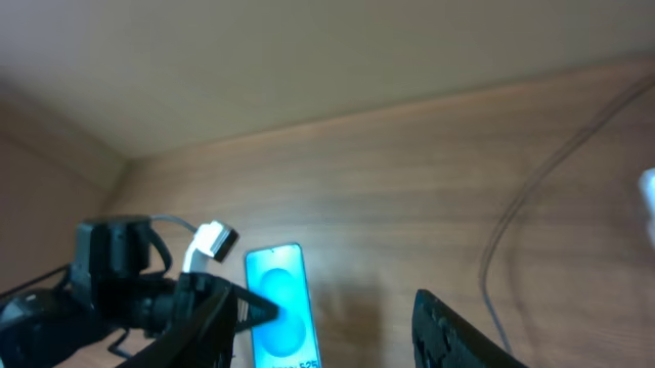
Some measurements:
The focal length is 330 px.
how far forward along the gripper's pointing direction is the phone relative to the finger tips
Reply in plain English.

The forward distance from the fingertips along the gripper's axis to the phone is 18.0 cm.

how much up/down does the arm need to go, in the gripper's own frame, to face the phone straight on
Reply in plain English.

From the hand camera's perspective, the phone is offset from the gripper centerline by 23.2 cm down.

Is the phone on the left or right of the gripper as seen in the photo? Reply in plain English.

The lateral correction needed for the phone is to the left.

